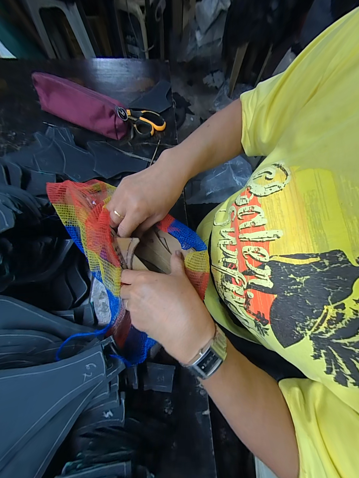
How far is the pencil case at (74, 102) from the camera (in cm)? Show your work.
Endpoints: (33, 85), (127, 124)
True size ~ 24.0 cm
Size in pixels = sqrt((127 - 33)**2 + (124 - 85)**2) = 102 px
Focal length ~ 160 px
Depth = focal length * true size / size in pixels = 160 * 24.0 / 102 = 37.6 cm
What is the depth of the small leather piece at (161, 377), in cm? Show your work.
Endpoints: (143, 377), (173, 381)
True size ~ 4.6 cm
Size in pixels = sqrt((173 - 143)**2 + (381 - 377)**2) = 30 px
Depth = focal length * true size / size in pixels = 160 * 4.6 / 30 = 24.5 cm
